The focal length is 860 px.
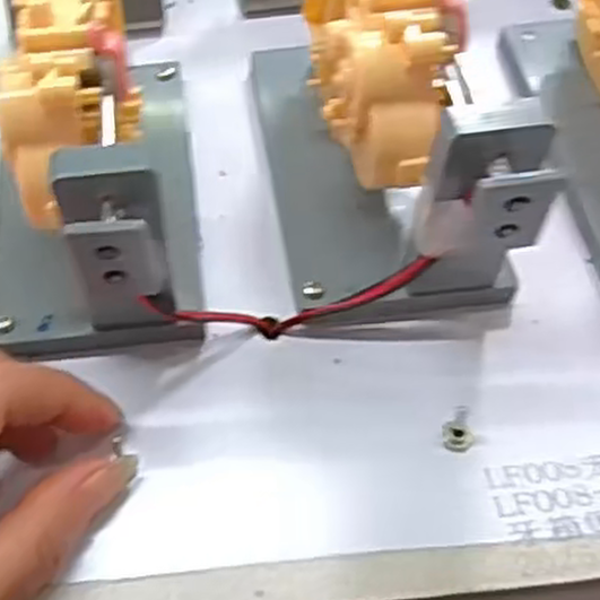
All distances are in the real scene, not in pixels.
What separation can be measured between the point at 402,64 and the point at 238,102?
0.350ft

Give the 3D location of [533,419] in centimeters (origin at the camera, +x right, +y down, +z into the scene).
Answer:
(6.7, 3.4, 27.0)

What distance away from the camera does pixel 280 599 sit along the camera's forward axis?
238mm

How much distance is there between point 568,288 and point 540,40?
10.8 centimetres

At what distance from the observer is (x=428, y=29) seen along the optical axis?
239 mm

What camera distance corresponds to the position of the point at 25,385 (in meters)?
0.225

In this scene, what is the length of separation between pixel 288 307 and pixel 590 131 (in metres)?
0.132

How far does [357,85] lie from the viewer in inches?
9.48

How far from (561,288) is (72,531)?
171mm

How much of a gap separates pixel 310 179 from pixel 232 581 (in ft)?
0.451

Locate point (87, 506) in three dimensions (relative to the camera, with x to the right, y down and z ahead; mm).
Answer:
(-59, 57, 236)

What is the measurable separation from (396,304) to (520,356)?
1.59 inches

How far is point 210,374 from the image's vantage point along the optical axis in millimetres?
272

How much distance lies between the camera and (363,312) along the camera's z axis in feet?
0.927

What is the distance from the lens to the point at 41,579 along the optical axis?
0.223 metres

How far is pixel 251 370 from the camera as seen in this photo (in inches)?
10.77

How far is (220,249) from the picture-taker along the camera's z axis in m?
0.296

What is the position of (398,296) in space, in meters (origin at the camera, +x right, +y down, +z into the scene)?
(0.030, -0.002, 0.281)
